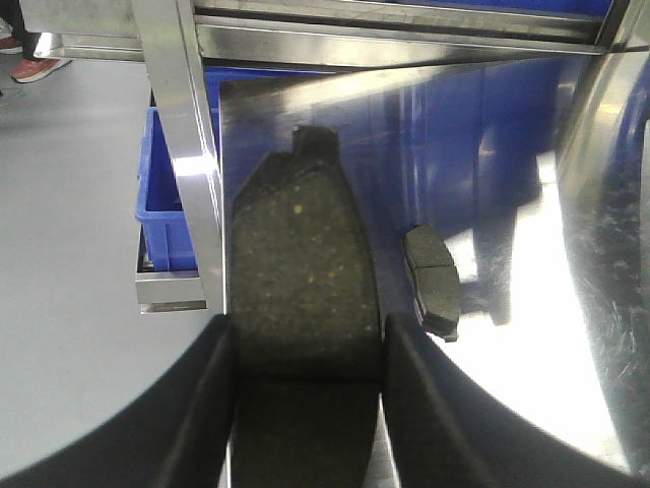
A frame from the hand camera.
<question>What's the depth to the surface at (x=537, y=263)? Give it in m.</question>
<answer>Somewhere near 0.418 m.</answer>
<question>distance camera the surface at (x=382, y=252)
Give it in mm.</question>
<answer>I'd say 428 mm.</answer>
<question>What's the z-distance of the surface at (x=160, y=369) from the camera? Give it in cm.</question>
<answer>Estimated at 127.6 cm.</answer>
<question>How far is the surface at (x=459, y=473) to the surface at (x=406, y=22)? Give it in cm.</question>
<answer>~67.6 cm</answer>
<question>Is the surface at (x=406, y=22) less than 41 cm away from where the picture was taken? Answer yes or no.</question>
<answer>no</answer>
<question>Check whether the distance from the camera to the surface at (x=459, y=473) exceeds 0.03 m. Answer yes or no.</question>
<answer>yes</answer>
